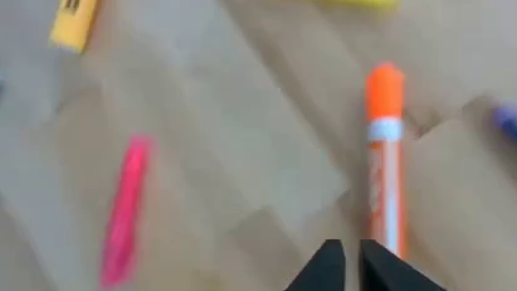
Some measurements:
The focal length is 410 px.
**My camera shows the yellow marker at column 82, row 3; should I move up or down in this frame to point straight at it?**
up

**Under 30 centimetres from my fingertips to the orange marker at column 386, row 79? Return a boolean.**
true

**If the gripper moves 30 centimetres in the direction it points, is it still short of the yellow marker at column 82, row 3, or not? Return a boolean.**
false

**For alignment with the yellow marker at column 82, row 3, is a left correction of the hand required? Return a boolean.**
true

